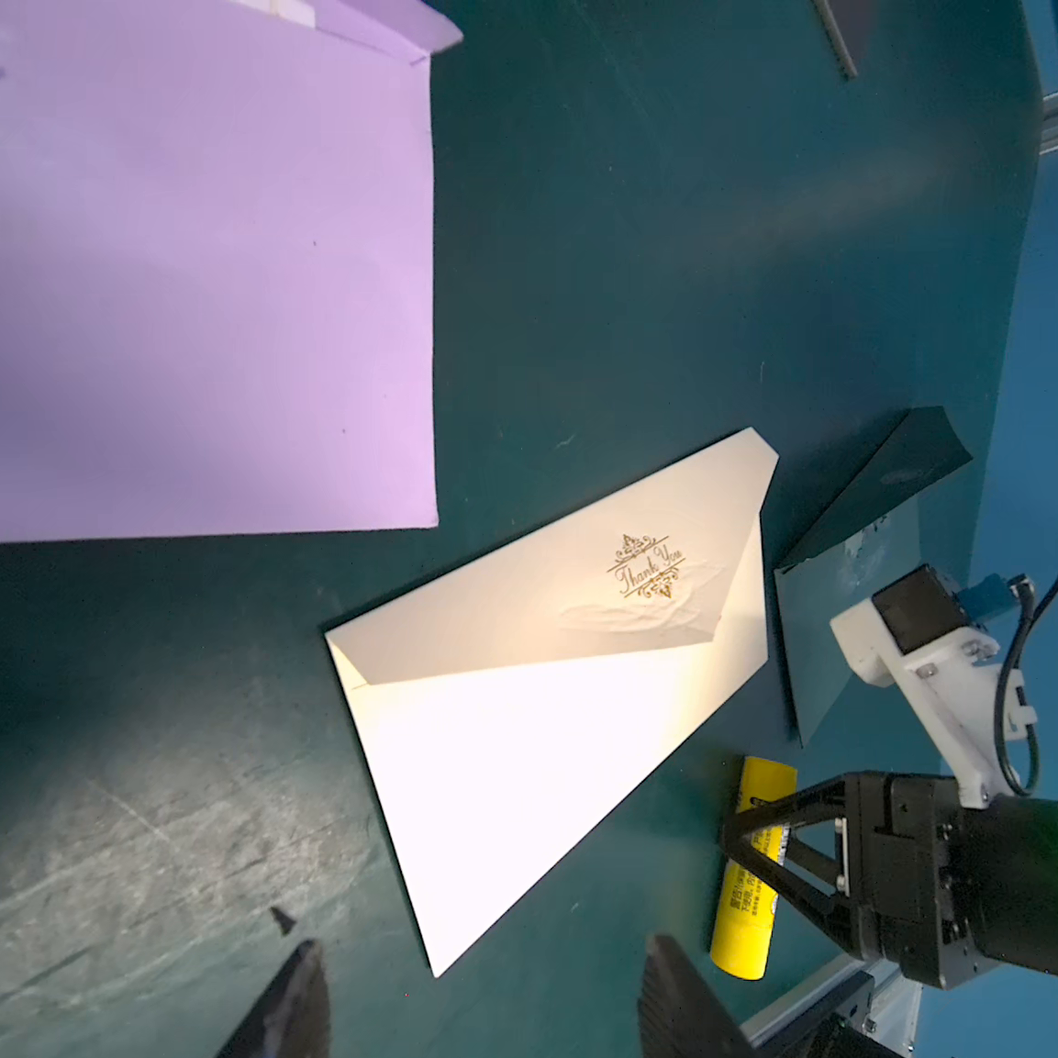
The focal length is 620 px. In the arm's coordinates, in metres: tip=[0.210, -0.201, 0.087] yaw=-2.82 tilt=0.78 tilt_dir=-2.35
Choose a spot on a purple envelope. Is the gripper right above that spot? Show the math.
Purple envelope: pixel (23, 254)
Going straight down, the gripper lands at: (287, 775)
Error right in the image ~ -0.042 m
Error up in the image ~ 0.102 m
Image right, in the arm's axes = (cos(yaw), sin(yaw)) = (cos(-2.82), sin(-2.82)) = (-0.949, -0.316)
Image up, in the arm's axes = (-sin(yaw), cos(yaw)) = (0.316, -0.949)
Move = error right * image right + error up * image up = -0.042 * (-0.949, -0.316) + 0.102 * (0.316, -0.949) = (0.072, -0.084) m
New position = tip + move = (0.210, -0.201) + (0.072, -0.084) = (0.282, -0.285) m
Length of the move = sqrt(0.072**2 + (-0.084)**2) = 0.111 m
Lined up (within 0.02 m)? 0.111 >= 0.02, so no
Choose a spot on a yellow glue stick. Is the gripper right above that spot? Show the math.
Yellow glue stick: pixel (769, 782)
Going straight down, the gripper lands at: (287, 775)
Error right in the image ~ 0.231 m
Error up in the image ~ -0.068 m
Image right, in the arm's axes = (cos(yaw), sin(yaw)) = (cos(-2.82), sin(-2.82)) = (-0.949, -0.316)
Image up, in the arm's axes = (-sin(yaw), cos(yaw)) = (0.316, -0.949)
Move = error right * image right + error up * image up = 0.231 * (-0.949, -0.316) + (-0.068) * (0.316, -0.949) = (-0.241, -0.008) m
New position = tip + move = (0.210, -0.201) + (-0.241, -0.008) = (-0.031, -0.209) m
Length of the move = sqrt((-0.241)**2 + (-0.008)**2) = 0.241 m
Lined up (within 0.02 m)? 0.241 >= 0.02, so no
